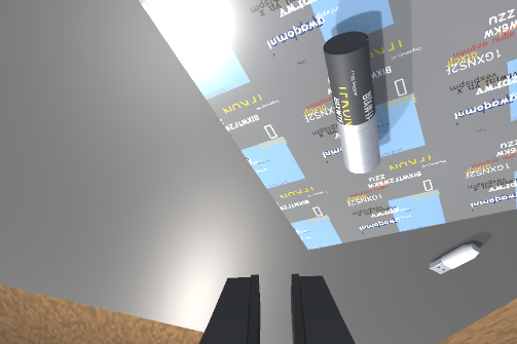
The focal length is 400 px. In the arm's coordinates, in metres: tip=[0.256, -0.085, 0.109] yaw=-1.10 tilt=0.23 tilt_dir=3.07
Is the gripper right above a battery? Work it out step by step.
Battery: at (354, 100)
Going straight down, the gripper lands at: (302, 55)
Offset right in the image ≈ 0.023 m
Offset up in the image ≈ -0.010 m
Image right, in the arm's axes = (cos(yaw), sin(yaw)) = (cos(-1.10), sin(-1.10)) = (0.454, -0.891)
Image up, in the arm's axes = (-sin(yaw), cos(yaw)) = (0.891, 0.454)
Move = offset right × image right + offset up × image up = 0.023 × (0.454, -0.891) + (-0.010) × (0.891, 0.454) = (0.002, -0.025) m
Goal = tip + move = (0.256, -0.085) + (0.002, -0.025) = (0.258, -0.110) m
Distance to move = √(0.002² + (-0.025)²) = 0.025 m
Lined up (within 0.02 m)? 0.025 ≥ 0.02, so no
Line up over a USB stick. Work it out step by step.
USB stick: at (455, 258)
Going straight down, the gripper lands at: (302, 55)
Offset right in the image ≈ 0.120 m
Offset up in the image ≈ -0.157 m
Image right, in the arm's axes = (cos(yaw), sin(yaw)) = (cos(-1.10), sin(-1.10)) = (0.454, -0.891)
Image up, in the arm's axes = (-sin(yaw), cos(yaw)) = (0.891, 0.454)
Move = offset right × image right + offset up × image up = 0.120 × (0.454, -0.891) + (-0.157) × (0.891, 0.454) = (-0.085, -0.178) m
Goal = tip + move = (0.256, -0.085) + (-0.085, -0.178) = (0.171, -0.263) m
Distance to move = √((-0.085)² + (-0.178)²) = 0.197 m
Lined up before the move (within 0.02 m)? 0.197 ≥ 0.02, so no
